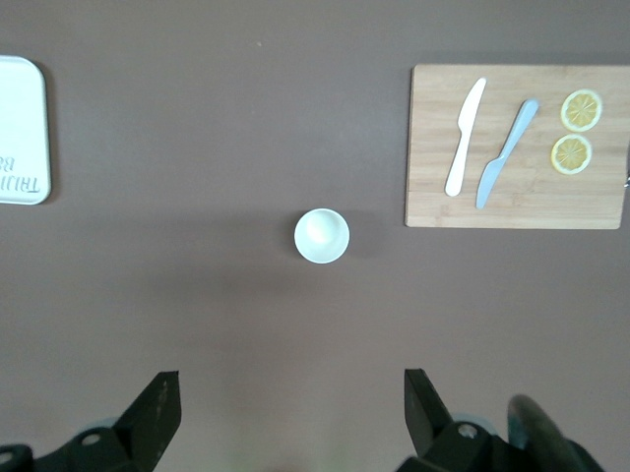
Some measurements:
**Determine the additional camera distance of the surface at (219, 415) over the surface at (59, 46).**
102 mm

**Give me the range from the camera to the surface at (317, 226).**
565 mm

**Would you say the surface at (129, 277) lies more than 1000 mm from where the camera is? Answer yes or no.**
no

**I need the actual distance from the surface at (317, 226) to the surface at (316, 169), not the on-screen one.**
95 mm

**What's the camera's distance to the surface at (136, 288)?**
635 mm

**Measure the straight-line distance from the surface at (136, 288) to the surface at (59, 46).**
390 mm

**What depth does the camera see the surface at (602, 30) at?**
551 mm

